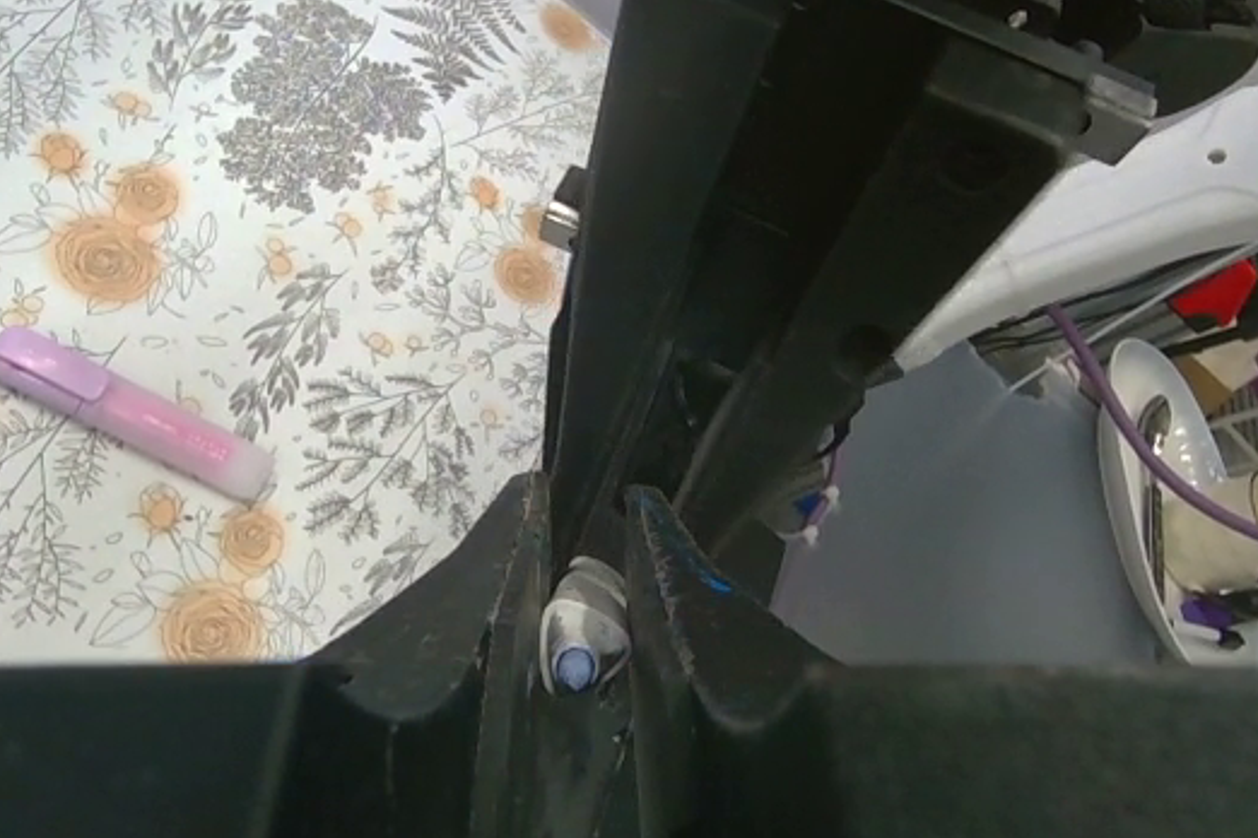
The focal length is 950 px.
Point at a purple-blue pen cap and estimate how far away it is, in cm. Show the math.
Position in the image: (27, 362)
Opposite edges: (31, 399), (58, 345)
Apparent size = √((58 − 31)² + (399 − 345)²) = 60 px
Actual size ≈ 2.4 cm
Distance = focal length × actual size ÷ apparent size = 950 × 2.4 ÷ 60 = 38.0 cm
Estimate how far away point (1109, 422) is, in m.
0.818
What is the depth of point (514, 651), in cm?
8.6
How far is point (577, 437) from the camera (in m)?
0.158
